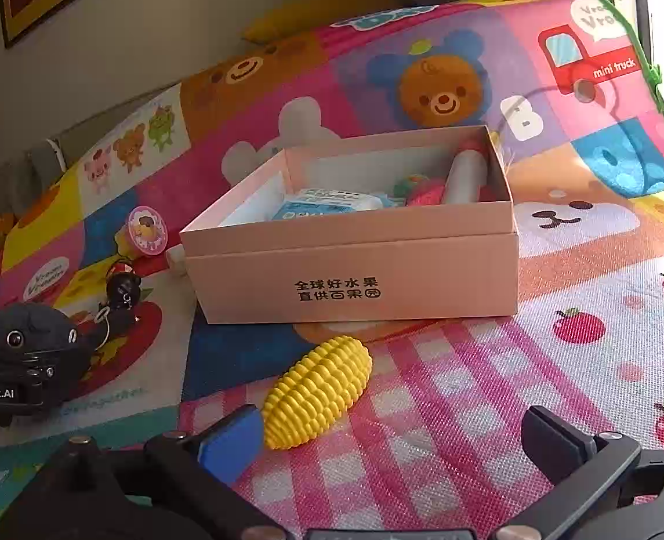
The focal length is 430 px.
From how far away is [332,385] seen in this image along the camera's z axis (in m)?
0.18

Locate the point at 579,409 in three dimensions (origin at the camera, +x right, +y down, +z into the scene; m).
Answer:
(0.105, 0.059, 0.156)

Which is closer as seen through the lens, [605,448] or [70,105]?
[605,448]

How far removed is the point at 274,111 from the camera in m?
0.46

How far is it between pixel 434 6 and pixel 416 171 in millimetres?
252

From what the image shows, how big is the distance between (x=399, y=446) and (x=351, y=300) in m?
0.10

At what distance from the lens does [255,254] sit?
24.5cm

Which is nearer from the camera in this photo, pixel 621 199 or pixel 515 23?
pixel 621 199

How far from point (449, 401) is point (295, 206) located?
0.587ft

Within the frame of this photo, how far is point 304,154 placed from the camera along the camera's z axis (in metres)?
0.41

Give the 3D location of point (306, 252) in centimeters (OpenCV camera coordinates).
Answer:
(-1.4, -1.0, 23.6)

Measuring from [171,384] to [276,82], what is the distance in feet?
1.19

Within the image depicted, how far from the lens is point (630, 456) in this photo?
6.6cm

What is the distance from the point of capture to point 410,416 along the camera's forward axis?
18.0 cm

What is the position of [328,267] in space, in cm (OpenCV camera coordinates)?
(-0.2, -0.2, 23.7)

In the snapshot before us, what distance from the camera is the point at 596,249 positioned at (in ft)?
0.87

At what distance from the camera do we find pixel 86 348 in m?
0.23

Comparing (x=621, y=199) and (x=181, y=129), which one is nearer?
(x=621, y=199)

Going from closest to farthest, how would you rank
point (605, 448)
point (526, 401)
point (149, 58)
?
point (605, 448)
point (526, 401)
point (149, 58)

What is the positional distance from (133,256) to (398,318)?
321 millimetres

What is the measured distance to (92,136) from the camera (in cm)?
122.2

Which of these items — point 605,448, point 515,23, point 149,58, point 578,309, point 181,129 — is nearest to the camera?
point 605,448

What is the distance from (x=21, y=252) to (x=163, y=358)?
469 millimetres
